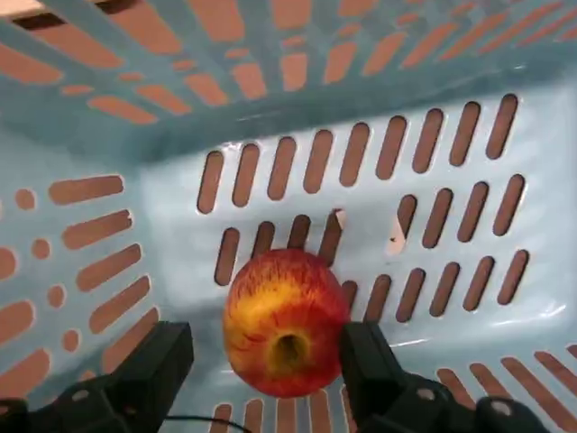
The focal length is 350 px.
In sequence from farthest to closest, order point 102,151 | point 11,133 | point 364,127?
point 364,127 > point 102,151 > point 11,133

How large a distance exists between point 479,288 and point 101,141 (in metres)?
0.231

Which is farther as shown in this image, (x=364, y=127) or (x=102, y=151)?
(x=364, y=127)

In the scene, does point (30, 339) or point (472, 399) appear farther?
point (472, 399)

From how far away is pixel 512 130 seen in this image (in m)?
0.202

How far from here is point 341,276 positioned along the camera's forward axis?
21.9 centimetres

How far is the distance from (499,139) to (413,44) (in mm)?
98

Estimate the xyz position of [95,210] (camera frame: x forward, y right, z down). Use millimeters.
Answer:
(163, -92, -5)

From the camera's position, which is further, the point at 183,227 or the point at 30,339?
the point at 183,227

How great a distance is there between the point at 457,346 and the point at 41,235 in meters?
0.232

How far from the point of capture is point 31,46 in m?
0.086

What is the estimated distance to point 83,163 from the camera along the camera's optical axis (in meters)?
0.158

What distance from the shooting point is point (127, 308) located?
6.92 inches

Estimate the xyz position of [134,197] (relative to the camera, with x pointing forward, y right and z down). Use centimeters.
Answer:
(19.8, -8.9, -1.3)

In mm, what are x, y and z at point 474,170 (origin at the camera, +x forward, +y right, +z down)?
(206, 109, -29)

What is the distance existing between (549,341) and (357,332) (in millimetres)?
160

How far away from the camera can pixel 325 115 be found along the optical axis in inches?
7.86

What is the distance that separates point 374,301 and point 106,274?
15.4 cm

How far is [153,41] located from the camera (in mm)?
96

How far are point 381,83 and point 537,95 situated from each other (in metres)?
0.093

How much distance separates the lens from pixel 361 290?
0.220 meters

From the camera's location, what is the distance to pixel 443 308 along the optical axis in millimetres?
223

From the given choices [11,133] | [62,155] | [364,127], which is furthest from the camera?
[364,127]
